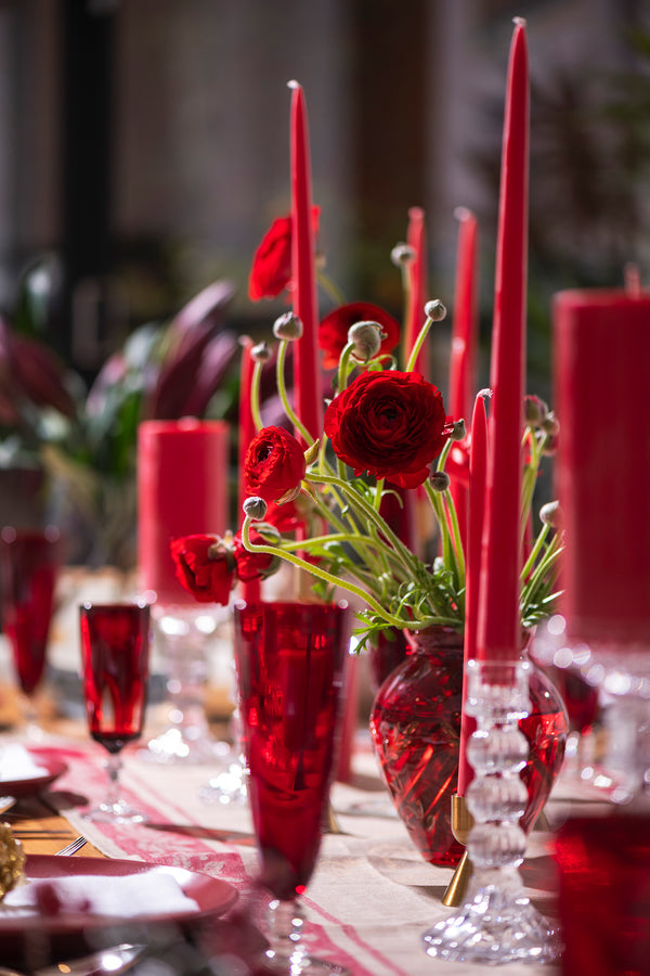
larger of pair the glass foot at (494, 930) and the tall red taper candle at (507, 381) = the tall red taper candle
the flower arrangement at (361, 484)/the clear glass candlestick holder at (495, 832) closer to camera = the clear glass candlestick holder
measured depth of the tall red taper candle at (507, 381) = 94.3 cm
the clear glass candlestick holder at (495, 832) length = 14.5 cm
